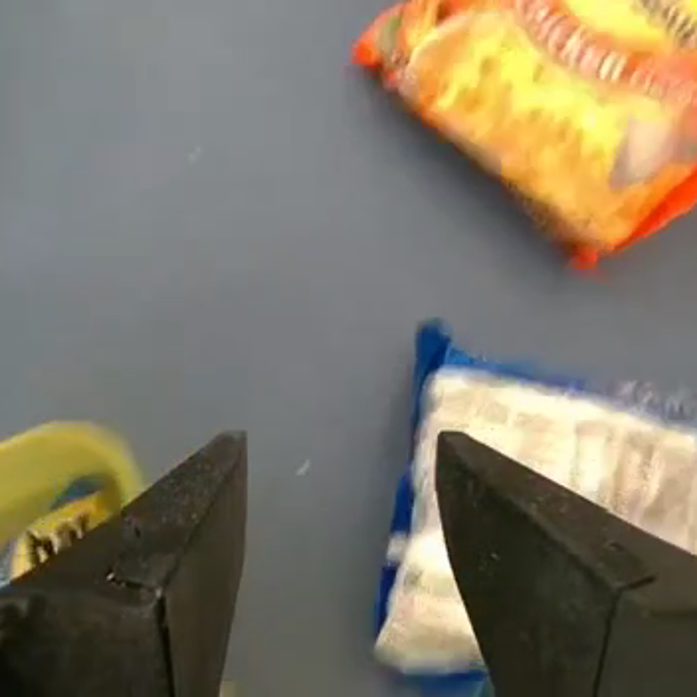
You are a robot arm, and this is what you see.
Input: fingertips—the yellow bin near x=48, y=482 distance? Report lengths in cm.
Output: 14.5 cm.
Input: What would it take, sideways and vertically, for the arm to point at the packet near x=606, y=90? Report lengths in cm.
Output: Right by 9.9 cm, up by 6.4 cm.
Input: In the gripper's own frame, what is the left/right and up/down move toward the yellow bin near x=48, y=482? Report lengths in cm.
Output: Left by 9.1 cm, down by 6.3 cm.
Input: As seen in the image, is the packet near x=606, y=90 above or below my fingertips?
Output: Above.
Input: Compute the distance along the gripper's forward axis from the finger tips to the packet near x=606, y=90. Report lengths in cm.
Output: 13.7 cm.
